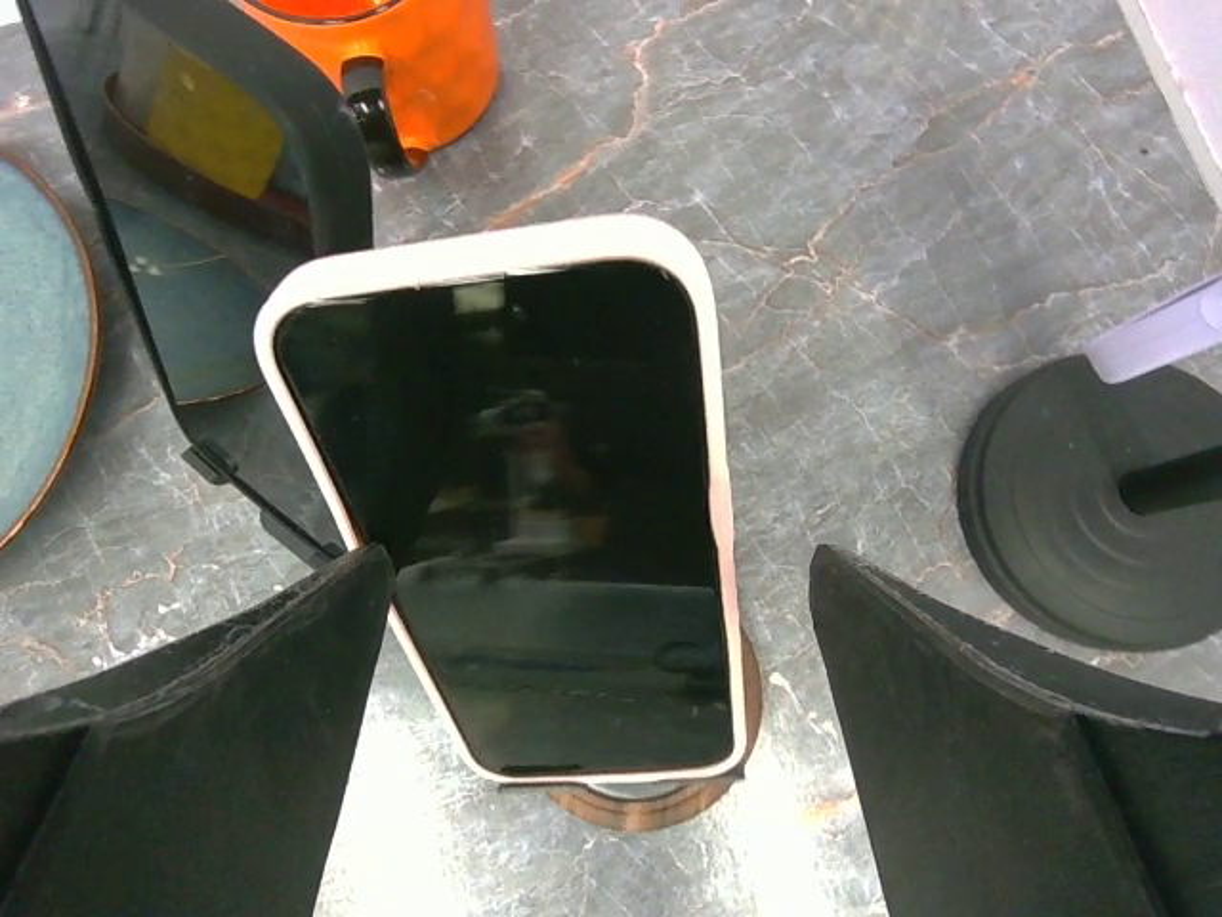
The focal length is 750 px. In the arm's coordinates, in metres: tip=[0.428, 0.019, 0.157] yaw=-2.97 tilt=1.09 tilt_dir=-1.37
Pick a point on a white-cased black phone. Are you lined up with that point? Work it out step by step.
White-cased black phone: pixel (535, 516)
Spot straight below the gripper: (597, 564)
Offset right in the picture: about -0.011 m
Offset up in the picture: about 0.008 m
Picture right, in the arm's axes = (cos(yaw), sin(yaw)) = (cos(-2.97), sin(-2.97)) = (-0.985, -0.171)
Picture up, in the arm's axes = (-sin(yaw), cos(yaw)) = (0.171, -0.985)
Move = offset right * picture right + offset up * picture up = -0.011 * (-0.985, -0.171) + 0.008 * (0.171, -0.985) = (0.012, -0.006) m
New position = tip + move = (0.428, 0.019) + (0.012, -0.006) = (0.440, 0.013) m
Length of the move = sqrt(0.012^2 + (-0.006)^2) = 0.013 m
Lined up (within 0.02 m)? 0.013 < 0.02, so yes
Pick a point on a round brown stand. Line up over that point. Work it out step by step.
Round brown stand: pixel (648, 807)
Spot straight below the gripper: (597, 564)
Offset right in the picture: about 0.010 m
Offset up in the picture: about -0.073 m
Picture right, in the arm's axes = (cos(yaw), sin(yaw)) = (cos(-2.97), sin(-2.97)) = (-0.985, -0.171)
Picture up, in the arm's axes = (-sin(yaw), cos(yaw)) = (0.171, -0.985)
Move = offset right * picture right + offset up * picture up = 0.010 * (-0.985, -0.171) + (-0.073) * (0.171, -0.985) = (-0.022, 0.070) m
New position = tip + move = (0.428, 0.019) + (-0.022, 0.070) = (0.406, 0.089) m
Length of the move = sqrt((-0.022)^2 + 0.070^2) = 0.073 m
Already lined up (within 0.02 m)? 0.073 >= 0.02, so no
